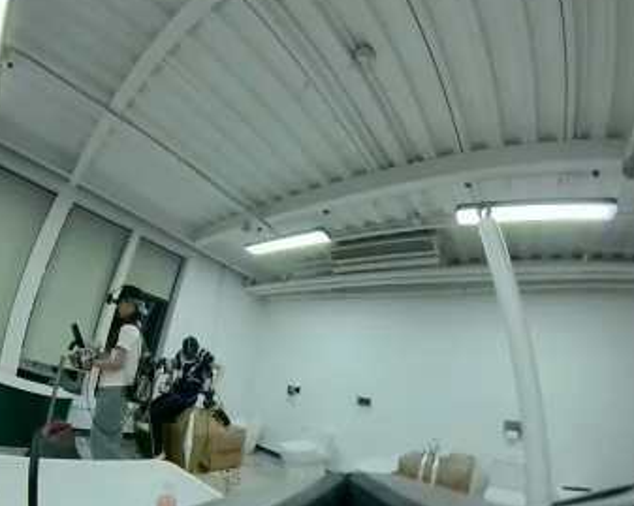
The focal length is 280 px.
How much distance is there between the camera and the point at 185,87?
1.907 meters

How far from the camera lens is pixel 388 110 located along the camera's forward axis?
1.847m

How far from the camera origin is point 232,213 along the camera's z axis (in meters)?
3.377

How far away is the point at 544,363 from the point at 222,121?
358.0 centimetres

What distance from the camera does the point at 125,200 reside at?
310.5cm

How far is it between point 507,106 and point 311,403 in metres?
3.644

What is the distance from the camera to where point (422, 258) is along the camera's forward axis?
2.854m

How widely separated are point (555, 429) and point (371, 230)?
8.741 ft

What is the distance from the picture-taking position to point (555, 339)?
2.200 metres

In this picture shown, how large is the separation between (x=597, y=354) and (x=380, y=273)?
2.441 metres

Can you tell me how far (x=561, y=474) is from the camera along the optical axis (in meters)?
1.522

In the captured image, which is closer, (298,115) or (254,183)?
(298,115)

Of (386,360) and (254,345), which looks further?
(254,345)

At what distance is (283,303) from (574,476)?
4362mm

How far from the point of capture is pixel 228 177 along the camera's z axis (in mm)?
2779

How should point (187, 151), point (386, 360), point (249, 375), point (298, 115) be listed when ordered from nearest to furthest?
point (298, 115)
point (187, 151)
point (386, 360)
point (249, 375)

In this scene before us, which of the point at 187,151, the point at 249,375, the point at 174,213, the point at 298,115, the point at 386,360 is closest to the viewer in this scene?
the point at 298,115

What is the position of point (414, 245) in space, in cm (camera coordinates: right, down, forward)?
(95.9, -9.8, 275.2)

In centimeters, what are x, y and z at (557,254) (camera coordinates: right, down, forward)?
(257.7, -12.7, 253.7)

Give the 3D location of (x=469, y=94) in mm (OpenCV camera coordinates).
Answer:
(897, -1017, 1596)

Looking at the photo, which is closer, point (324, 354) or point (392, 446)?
point (392, 446)

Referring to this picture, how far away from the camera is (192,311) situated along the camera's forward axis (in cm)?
374.3

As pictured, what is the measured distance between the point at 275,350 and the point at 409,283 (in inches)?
89.39
